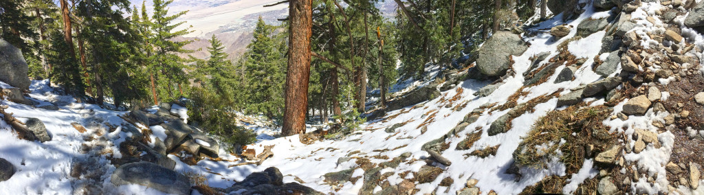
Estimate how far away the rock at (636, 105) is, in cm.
304.9
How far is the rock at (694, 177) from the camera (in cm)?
236.5
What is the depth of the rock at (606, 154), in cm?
277.0
